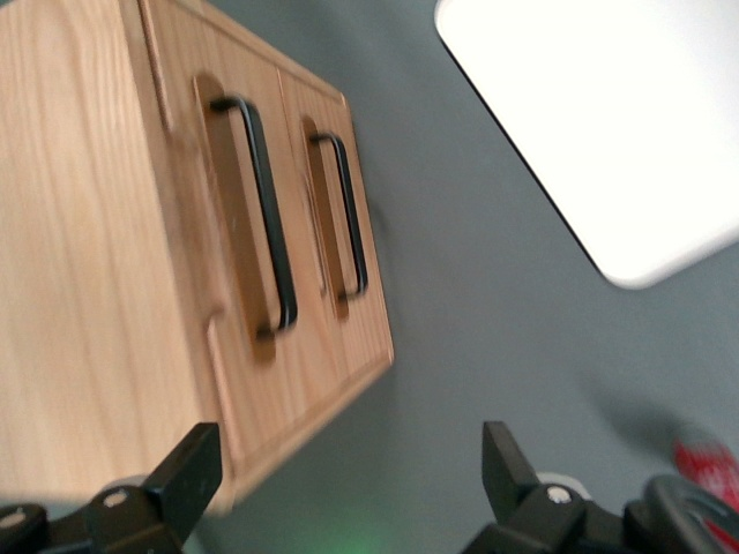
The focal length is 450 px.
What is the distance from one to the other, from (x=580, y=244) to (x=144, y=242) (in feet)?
1.406

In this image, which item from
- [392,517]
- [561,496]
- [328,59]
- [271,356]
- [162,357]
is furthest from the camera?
[392,517]

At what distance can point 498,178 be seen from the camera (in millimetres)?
512

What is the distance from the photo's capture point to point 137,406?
285 mm

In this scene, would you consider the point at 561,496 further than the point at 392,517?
No

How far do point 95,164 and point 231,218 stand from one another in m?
0.087

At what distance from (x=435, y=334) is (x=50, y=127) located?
432mm

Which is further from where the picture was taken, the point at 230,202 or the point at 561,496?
the point at 230,202

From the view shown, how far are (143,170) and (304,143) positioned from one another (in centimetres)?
19.1

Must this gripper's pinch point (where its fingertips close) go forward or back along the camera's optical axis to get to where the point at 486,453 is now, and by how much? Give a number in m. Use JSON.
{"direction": "back", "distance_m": 0.026}

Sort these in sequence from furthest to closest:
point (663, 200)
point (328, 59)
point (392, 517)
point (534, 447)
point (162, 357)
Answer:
point (392, 517), point (328, 59), point (534, 447), point (663, 200), point (162, 357)

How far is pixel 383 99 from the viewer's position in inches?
21.64

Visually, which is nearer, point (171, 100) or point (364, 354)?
point (171, 100)

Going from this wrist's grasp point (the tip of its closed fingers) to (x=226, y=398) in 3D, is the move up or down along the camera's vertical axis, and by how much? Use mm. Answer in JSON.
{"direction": "down", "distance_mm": 24}

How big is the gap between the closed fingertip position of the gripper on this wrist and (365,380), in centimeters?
34.0

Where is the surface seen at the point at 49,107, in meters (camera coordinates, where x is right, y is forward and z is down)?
(-0.209, 0.283, -0.109)

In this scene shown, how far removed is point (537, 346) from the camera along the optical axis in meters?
0.518

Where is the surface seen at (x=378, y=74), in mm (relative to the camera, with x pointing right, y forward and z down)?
(4, 548, -252)

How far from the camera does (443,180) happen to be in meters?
0.535

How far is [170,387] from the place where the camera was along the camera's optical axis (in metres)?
0.272

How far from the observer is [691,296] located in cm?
45.6

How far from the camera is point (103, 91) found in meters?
0.264

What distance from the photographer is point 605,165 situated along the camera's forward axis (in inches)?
18.50

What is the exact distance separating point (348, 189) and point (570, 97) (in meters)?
0.261

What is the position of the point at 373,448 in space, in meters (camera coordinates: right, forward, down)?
(-0.002, 0.611, 0.235)

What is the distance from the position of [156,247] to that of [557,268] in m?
0.411

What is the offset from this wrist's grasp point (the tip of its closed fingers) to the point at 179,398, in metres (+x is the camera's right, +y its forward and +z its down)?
(-0.109, 0.115, 0.021)
